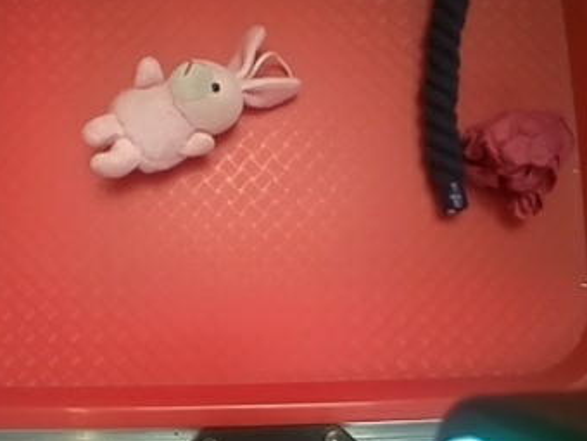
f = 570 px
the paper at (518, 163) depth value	10.9 in
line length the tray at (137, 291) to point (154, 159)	2.6 in
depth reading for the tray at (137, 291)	11.1 in
